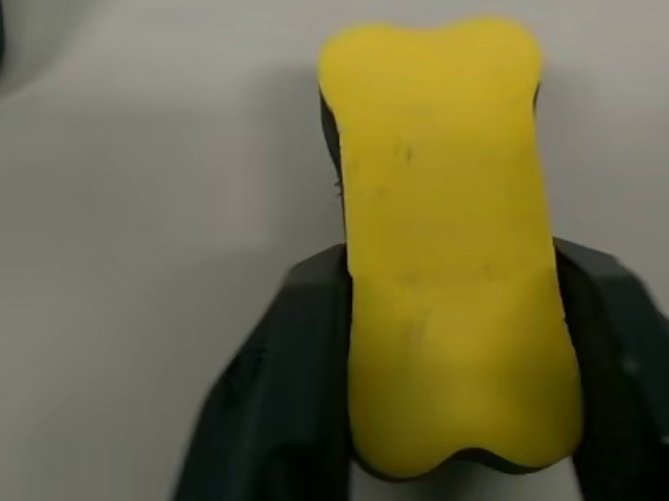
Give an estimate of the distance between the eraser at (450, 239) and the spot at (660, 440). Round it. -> About 4 cm.
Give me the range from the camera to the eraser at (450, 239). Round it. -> About 9 cm.
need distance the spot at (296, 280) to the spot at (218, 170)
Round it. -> About 4 cm.
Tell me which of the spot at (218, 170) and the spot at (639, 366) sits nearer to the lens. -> The spot at (639, 366).
